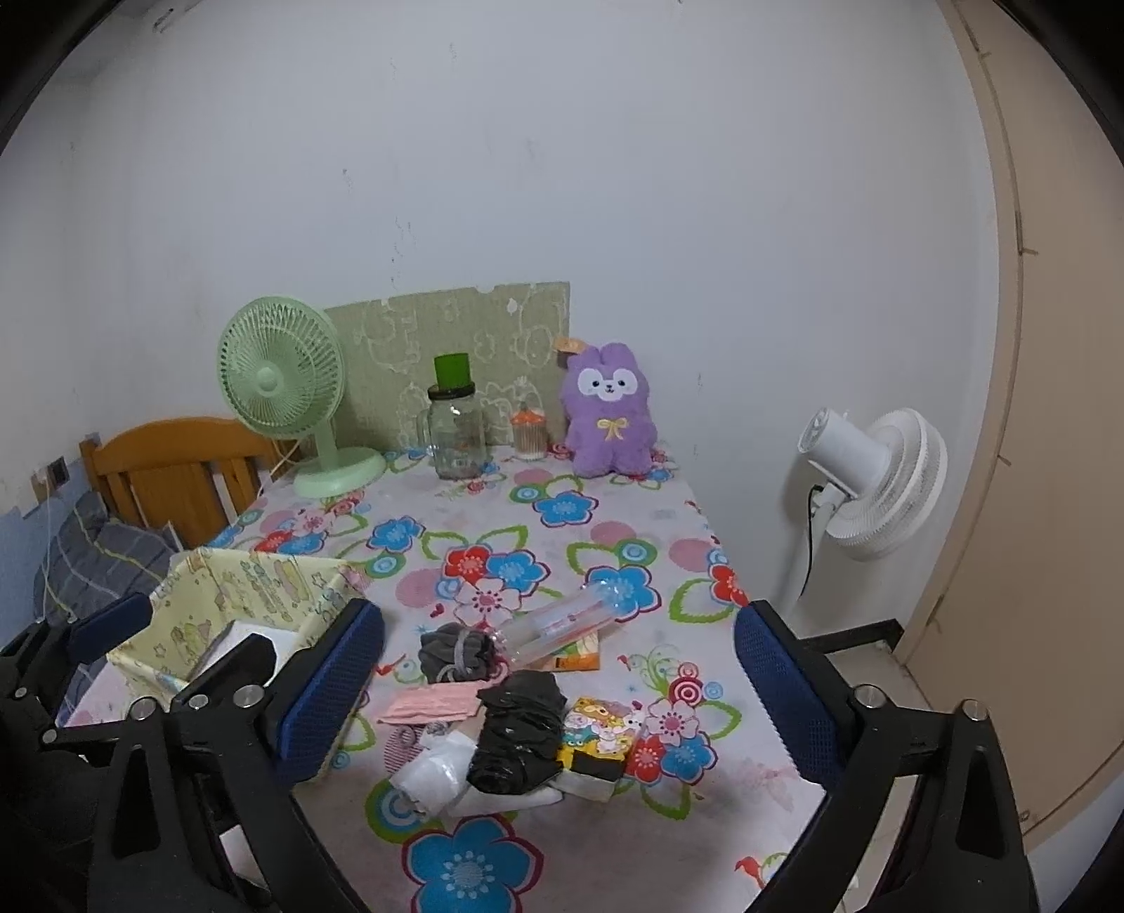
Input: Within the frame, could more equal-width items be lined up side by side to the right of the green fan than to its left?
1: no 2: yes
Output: 2
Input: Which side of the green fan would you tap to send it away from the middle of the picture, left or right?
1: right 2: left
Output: 1
